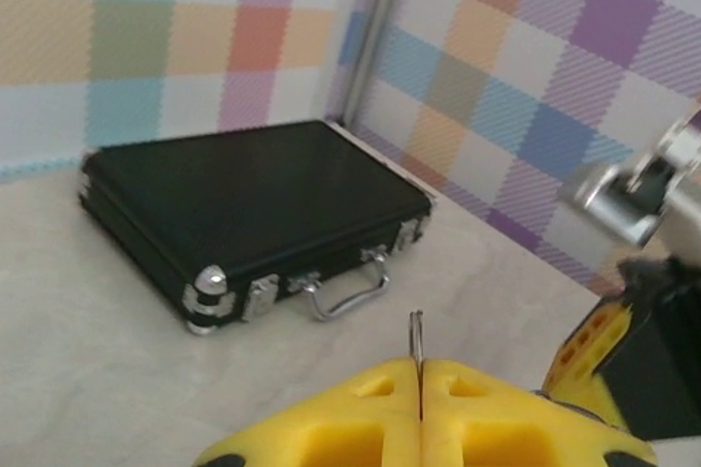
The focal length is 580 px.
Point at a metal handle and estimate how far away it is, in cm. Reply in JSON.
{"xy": [309, 284], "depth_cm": 50.9}
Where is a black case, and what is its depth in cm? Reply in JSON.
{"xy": [237, 221], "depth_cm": 49.1}
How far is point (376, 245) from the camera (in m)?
0.587
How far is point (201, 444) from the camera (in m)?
0.377
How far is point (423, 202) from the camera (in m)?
0.634
